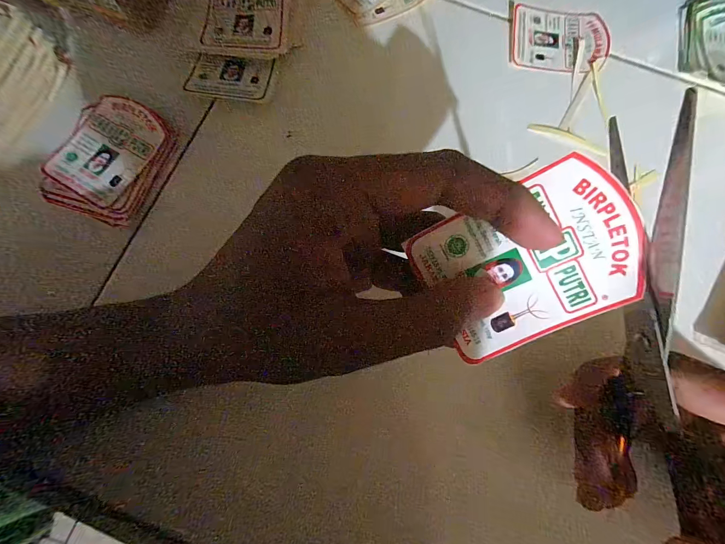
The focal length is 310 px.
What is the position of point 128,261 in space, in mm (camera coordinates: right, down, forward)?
(-145, -6, 195)

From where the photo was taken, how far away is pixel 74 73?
21.5cm

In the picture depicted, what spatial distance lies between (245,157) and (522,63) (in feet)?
0.703

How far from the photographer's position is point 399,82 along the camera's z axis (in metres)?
0.229

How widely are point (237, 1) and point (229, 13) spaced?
0.013m

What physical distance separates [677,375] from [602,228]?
2.82 inches

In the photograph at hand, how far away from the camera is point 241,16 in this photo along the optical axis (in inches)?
8.73

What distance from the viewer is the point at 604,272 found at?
10.8 cm

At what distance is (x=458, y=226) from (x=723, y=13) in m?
0.320

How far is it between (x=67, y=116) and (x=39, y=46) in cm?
4.3

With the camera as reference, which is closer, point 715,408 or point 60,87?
point 715,408

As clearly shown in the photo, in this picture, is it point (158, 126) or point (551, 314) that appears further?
point (158, 126)

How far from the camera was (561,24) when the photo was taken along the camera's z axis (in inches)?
9.44

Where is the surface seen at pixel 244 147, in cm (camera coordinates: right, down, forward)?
(-8.1, -8.6, 21.7)

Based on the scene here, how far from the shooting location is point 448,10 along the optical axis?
24.2cm

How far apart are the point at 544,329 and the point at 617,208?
0.047 m

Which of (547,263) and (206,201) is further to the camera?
(206,201)

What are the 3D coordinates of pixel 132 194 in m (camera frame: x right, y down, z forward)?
(-0.145, -0.049, 0.199)

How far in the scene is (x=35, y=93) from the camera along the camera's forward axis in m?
0.200

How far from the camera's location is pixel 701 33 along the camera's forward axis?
0.237 m

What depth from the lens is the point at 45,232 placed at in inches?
8.06
